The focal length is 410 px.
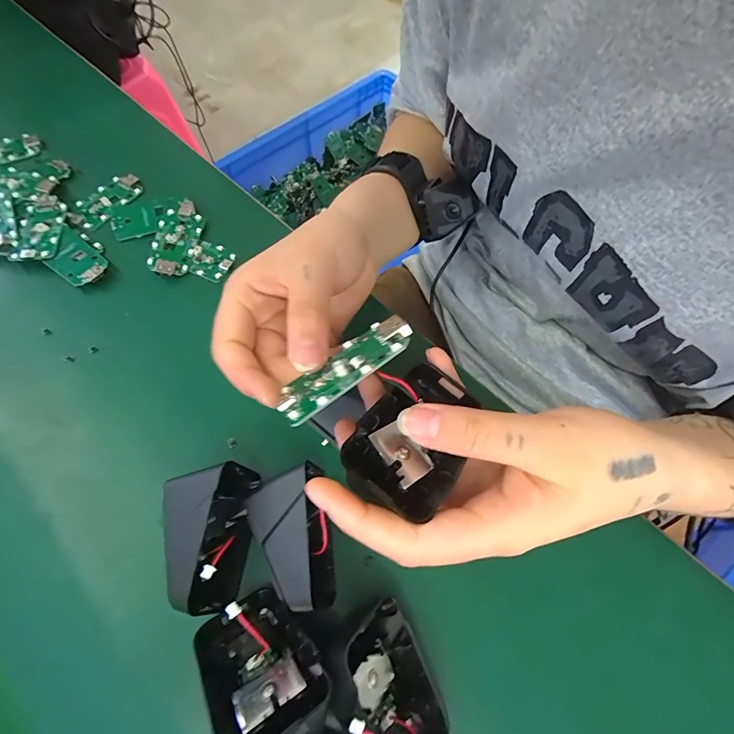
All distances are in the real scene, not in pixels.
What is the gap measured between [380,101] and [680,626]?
999 millimetres

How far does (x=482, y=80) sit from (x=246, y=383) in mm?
217

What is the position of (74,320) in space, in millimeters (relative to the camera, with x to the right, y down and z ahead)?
(-205, -32, 288)

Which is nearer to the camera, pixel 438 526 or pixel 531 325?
pixel 438 526

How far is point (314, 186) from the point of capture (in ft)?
2.540

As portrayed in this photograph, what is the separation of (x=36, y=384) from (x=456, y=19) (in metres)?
0.338

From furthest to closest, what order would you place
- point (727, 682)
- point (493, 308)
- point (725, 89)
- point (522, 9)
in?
point (493, 308) → point (727, 682) → point (522, 9) → point (725, 89)

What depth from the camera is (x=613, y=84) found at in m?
0.173

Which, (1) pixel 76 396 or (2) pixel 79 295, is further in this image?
(2) pixel 79 295

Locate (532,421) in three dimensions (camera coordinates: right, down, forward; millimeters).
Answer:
(66, 22, 163)

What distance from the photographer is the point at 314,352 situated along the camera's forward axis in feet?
0.613

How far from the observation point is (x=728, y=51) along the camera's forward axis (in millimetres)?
138

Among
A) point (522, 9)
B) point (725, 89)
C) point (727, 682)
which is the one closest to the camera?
point (725, 89)

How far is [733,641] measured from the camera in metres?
0.258

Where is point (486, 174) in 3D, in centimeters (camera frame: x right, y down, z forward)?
(7.6, -12.3, 26.3)

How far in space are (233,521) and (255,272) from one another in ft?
0.457

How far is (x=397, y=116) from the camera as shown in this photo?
1.197ft

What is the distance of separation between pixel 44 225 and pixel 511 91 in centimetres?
34.3

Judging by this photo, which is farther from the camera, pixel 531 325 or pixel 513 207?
pixel 531 325

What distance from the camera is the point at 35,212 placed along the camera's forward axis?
324 millimetres

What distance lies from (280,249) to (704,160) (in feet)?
0.637

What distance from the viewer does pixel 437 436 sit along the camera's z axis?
0.548ft

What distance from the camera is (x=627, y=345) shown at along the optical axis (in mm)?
244
